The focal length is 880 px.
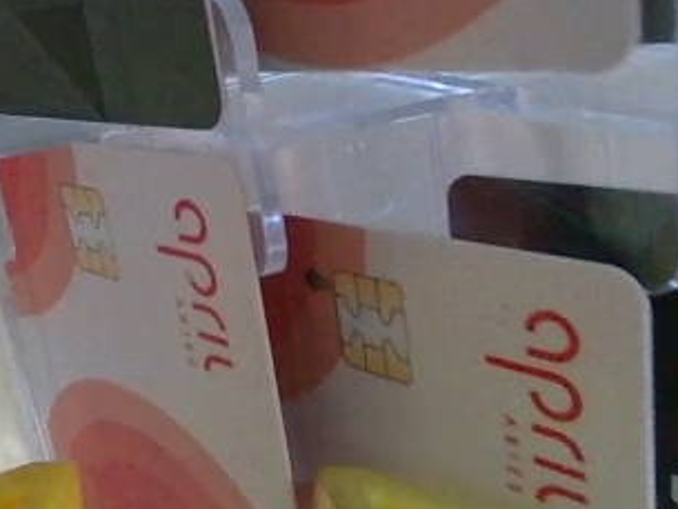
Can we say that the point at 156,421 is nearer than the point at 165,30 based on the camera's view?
No

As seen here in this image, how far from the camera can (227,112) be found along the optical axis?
79 mm

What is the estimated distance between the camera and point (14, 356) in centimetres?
12.7

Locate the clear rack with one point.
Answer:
(372,105)

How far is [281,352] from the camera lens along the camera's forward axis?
96 millimetres

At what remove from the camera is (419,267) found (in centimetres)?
8.2

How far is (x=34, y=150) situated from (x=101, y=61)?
0.020 meters

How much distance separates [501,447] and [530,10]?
0.039 meters

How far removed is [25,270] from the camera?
0.367 feet

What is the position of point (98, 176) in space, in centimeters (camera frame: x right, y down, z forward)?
(-2.6, -0.9, 9.3)

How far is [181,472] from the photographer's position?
0.104m

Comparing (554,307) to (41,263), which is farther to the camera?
(41,263)

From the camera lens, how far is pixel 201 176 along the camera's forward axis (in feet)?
0.274

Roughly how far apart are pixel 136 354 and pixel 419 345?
35mm

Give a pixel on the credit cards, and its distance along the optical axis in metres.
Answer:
(163, 396), 0.101 metres

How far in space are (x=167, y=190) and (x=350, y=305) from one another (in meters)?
0.022

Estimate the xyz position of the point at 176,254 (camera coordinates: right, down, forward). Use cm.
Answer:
(-1.7, 0.0, 9.0)

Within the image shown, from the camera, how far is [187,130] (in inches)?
3.24
